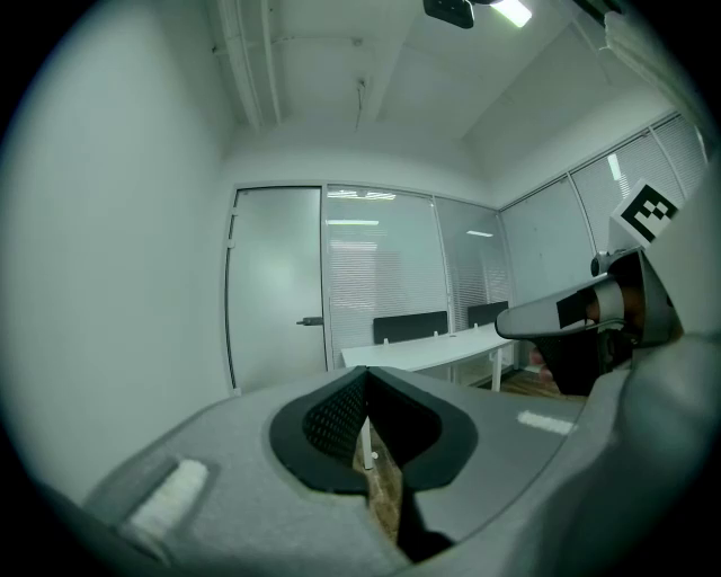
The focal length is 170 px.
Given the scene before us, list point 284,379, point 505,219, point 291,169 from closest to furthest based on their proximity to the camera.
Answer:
point 284,379 → point 291,169 → point 505,219

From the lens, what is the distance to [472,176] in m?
2.04

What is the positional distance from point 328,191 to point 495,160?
8.685 feet

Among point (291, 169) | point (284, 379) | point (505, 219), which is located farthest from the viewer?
point (505, 219)

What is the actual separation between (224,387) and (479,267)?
292.6 centimetres

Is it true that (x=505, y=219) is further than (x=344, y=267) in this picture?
Yes

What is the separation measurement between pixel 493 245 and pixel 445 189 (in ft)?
3.21

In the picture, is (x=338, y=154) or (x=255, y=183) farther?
(x=338, y=154)

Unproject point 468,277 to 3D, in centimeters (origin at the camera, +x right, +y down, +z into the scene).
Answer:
(118.8, -8.8, 173.7)

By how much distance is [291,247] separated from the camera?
1.43m

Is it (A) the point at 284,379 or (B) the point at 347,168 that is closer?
(A) the point at 284,379

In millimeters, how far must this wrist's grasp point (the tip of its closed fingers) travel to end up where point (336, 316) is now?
1366

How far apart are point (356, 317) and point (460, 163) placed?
2.65 meters

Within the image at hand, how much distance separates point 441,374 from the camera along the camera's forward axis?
4.910 feet

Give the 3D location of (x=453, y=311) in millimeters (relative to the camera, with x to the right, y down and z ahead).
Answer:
(946, 272, 1638)

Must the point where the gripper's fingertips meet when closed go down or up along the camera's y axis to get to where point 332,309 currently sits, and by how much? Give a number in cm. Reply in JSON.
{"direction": "down", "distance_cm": 15.2}

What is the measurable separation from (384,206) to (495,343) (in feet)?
5.18

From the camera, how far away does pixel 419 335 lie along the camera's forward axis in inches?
59.22

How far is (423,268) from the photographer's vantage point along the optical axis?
5.433ft

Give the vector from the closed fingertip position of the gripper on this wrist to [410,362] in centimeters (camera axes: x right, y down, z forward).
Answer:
(27.7, 40.3, 82.9)

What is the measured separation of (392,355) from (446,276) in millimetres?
1063

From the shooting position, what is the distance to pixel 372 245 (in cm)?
158.4

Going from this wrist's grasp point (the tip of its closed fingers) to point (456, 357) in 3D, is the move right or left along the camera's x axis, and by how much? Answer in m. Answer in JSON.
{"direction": "right", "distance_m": 0.569}

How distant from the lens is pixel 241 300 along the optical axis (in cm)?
128.6

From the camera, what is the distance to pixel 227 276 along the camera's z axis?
127.9 cm

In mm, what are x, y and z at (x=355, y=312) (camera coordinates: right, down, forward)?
(-63, 239, 1478)

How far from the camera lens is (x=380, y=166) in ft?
5.59
